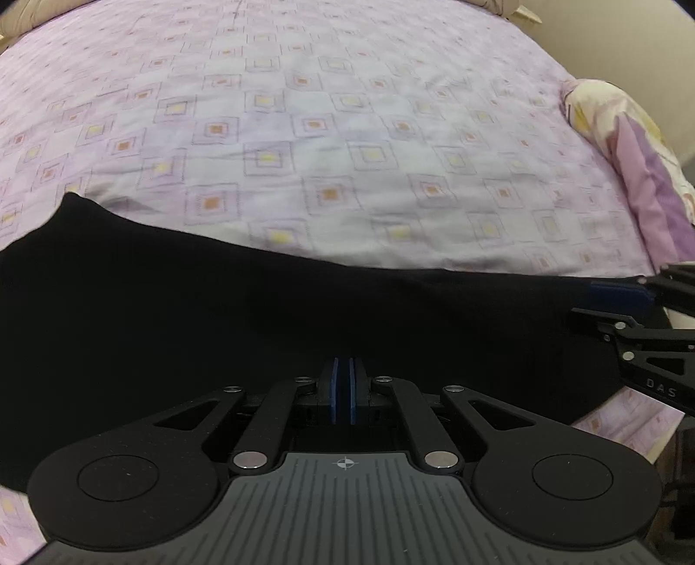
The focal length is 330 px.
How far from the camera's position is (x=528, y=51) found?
1.740 feet

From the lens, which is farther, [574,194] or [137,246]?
[574,194]

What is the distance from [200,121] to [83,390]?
0.784ft

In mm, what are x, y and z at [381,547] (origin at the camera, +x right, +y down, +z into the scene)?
(6, 40, 38)

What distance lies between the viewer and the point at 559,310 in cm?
22.6

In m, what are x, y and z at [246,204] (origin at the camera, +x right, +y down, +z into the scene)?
(-0.070, -0.062, 0.214)

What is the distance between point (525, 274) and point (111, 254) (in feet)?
1.042

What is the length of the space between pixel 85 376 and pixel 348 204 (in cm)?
21.8

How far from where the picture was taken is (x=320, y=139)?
25.4 cm

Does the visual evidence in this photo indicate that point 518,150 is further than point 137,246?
Yes

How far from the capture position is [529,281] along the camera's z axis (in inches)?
9.22

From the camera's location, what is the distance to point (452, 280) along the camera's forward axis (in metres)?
0.219

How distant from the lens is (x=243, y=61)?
0.291 m

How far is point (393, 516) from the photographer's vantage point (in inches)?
1.75

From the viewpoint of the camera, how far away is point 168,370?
16.1 cm

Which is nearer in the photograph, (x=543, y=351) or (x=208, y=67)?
(x=543, y=351)

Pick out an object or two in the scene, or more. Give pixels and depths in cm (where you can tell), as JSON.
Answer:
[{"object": "floral pink pillow", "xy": [630, 144]}, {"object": "black pants", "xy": [261, 313], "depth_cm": 18.6}, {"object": "lilac sheet", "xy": [348, 131], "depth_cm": 26.5}]

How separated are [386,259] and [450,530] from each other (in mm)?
190
